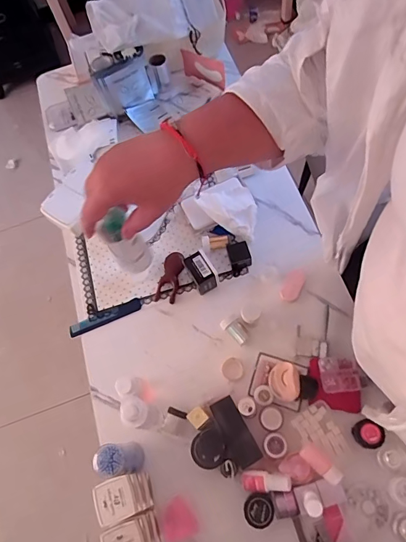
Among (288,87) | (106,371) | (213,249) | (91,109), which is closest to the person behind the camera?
(288,87)

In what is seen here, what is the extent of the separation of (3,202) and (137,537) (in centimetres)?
178.0

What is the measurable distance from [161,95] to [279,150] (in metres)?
0.540

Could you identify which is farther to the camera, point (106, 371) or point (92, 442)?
point (92, 442)

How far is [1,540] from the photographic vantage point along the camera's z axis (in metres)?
1.124

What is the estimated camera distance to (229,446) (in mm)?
564

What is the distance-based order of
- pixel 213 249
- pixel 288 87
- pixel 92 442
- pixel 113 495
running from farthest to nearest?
pixel 92 442 > pixel 213 249 > pixel 113 495 > pixel 288 87

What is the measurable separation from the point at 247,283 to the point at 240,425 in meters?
0.227

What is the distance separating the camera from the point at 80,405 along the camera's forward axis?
138.7 centimetres

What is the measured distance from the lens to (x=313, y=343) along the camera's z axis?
621 mm

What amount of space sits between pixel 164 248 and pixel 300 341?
28.6cm

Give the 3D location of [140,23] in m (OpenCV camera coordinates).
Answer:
(-0.123, -0.486, 0.781)

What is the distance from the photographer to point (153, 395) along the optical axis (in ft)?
2.007

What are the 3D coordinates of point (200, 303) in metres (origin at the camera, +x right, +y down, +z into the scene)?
(-0.005, 0.055, 0.672)

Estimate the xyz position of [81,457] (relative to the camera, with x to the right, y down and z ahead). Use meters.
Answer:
(-0.398, 0.610, 1.307)

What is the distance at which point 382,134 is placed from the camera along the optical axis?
0.354 meters

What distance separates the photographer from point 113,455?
50.7 cm

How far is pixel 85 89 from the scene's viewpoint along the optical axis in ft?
2.666

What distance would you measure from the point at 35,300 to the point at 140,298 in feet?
3.198

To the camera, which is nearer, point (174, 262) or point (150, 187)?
point (150, 187)

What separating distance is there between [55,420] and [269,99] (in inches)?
51.41

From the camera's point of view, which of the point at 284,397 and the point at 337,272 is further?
the point at 337,272

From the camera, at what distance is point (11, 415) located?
1342 mm
